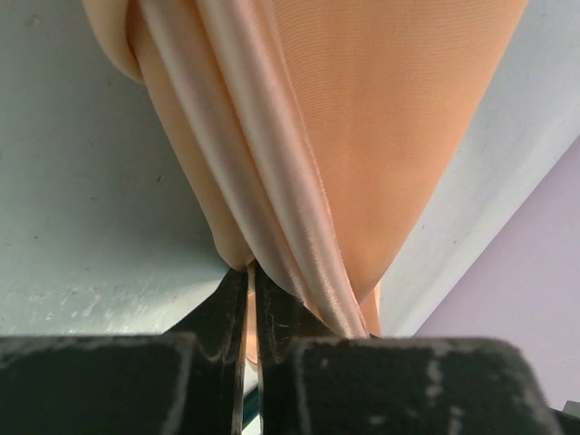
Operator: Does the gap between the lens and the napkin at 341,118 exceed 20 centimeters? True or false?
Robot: false
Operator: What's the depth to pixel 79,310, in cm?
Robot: Around 10.2 centimeters.
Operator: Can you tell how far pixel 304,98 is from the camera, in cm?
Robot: Close to 10.4 centimeters.
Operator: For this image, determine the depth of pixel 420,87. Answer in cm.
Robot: 13.1 centimeters.
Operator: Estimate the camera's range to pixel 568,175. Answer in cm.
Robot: Around 78.9 centimeters.
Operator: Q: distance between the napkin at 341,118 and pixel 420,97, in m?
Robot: Roughly 0.033 meters in a straight line.
